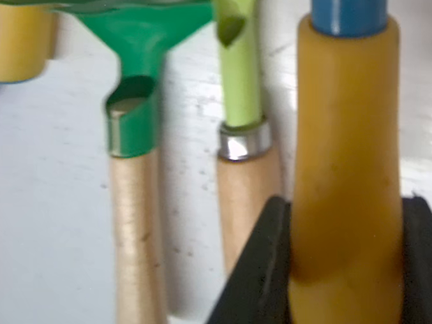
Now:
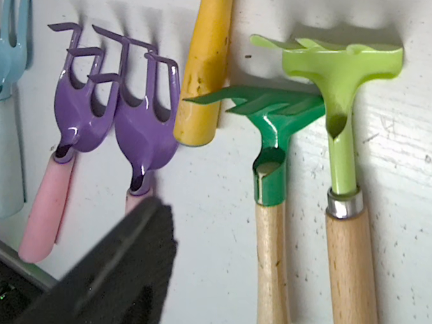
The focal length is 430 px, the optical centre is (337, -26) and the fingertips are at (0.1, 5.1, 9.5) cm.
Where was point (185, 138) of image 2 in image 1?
out of view
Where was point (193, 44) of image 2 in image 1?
out of view
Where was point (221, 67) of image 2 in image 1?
out of view
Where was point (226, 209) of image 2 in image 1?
[71, 173]
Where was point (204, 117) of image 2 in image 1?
[23, 35]
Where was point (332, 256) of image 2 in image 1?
[225, 216]
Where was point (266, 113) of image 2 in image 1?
[123, 21]
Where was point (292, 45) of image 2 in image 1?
out of view
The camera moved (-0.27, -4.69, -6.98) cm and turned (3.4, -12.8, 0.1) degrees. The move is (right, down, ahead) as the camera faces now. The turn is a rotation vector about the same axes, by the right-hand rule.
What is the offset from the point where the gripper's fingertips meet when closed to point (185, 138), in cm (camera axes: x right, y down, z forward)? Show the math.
Match in image 1: out of view, so can't triangulate
Estimated depth: about 26.2 cm
Right of the camera: about -9.3 cm
Down from the camera: about 9.3 cm
Offset = (right, down, depth) - fingertips = (-9.3, 9.3, 26.2) - (0.1, 5.1, 9.5) = (-9.4, 4.2, 16.7) cm
If I closed now, would that point be between the fingertips? no
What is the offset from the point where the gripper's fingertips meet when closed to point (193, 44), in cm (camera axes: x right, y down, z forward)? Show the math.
Match in image 1: out of view, so can't triangulate
Estimated depth: about 25.6 cm
Right of the camera: about -8.6 cm
Down from the camera: about 3.9 cm
Offset = (right, down, depth) - fingertips = (-8.6, 3.9, 25.6) - (0.1, 5.1, 9.5) = (-8.7, -1.2, 16.1) cm
If I closed now, would that point be between the fingertips? no
